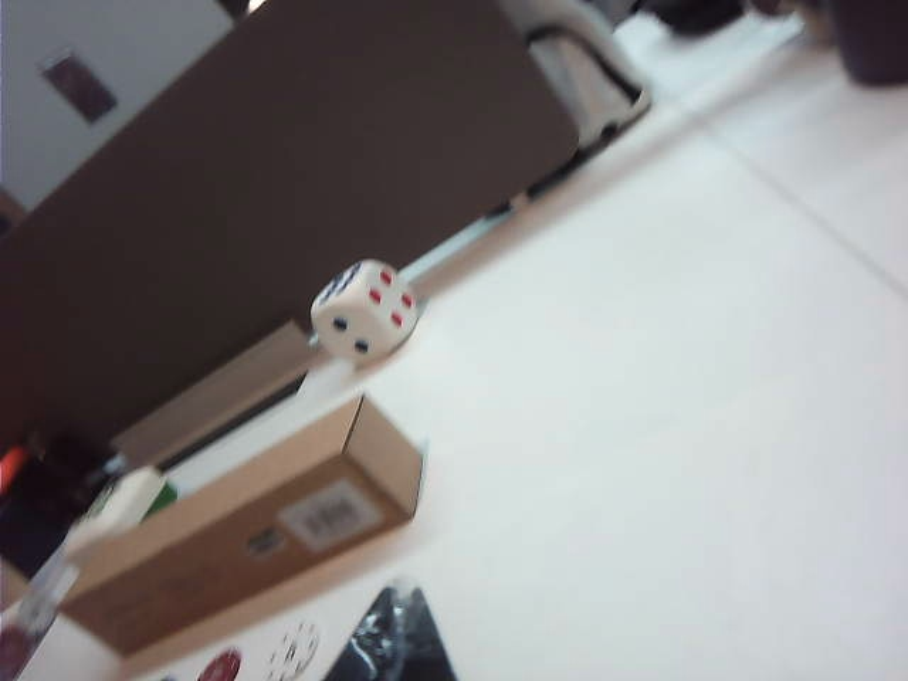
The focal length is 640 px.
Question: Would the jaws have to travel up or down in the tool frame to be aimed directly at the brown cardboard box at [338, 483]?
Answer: down

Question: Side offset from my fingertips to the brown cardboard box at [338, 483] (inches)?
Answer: 2.8 in left

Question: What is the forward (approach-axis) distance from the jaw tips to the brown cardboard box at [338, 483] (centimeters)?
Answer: 22.6 cm

